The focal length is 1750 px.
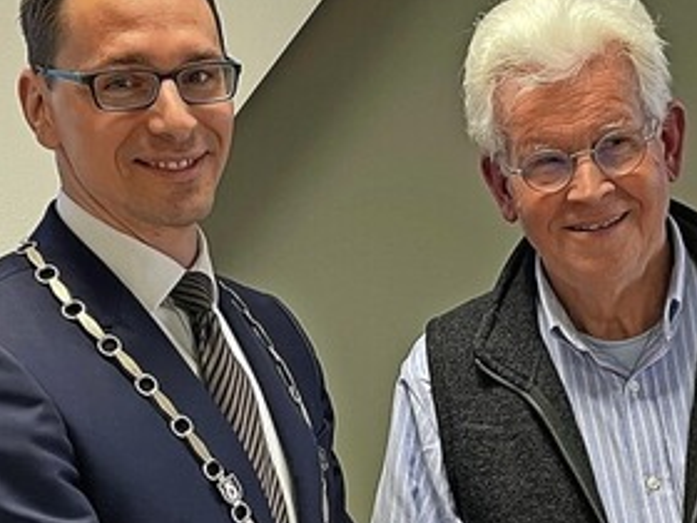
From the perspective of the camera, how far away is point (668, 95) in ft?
5.91

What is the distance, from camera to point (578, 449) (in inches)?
71.4

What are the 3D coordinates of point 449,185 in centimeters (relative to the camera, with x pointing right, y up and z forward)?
(17, 13, 293)

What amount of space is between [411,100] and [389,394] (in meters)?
0.48

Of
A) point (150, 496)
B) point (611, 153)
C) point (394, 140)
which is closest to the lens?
point (150, 496)

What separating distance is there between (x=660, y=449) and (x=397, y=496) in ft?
0.94

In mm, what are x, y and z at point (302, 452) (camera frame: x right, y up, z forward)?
(-40, -167, 1542)

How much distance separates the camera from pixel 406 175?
2.91 metres

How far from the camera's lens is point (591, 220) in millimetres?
1760

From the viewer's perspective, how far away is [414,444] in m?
1.89

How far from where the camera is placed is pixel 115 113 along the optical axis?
144cm

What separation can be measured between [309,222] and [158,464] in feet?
4.92

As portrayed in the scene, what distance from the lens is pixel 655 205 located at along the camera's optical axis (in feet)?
5.83

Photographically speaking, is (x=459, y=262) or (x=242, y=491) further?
(x=459, y=262)

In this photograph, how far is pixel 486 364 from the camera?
1.87 meters

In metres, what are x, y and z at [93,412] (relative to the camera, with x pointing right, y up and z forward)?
(-0.19, -0.12, 1.36)

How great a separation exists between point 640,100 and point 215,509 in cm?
65

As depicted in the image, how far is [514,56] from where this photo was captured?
1.76 metres

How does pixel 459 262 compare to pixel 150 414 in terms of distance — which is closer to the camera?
pixel 150 414

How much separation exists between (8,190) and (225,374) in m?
1.02

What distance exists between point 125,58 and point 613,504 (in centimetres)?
71

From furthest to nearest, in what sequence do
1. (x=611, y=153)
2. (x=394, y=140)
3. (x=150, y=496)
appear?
(x=394, y=140) > (x=611, y=153) > (x=150, y=496)

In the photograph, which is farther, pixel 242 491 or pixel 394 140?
pixel 394 140
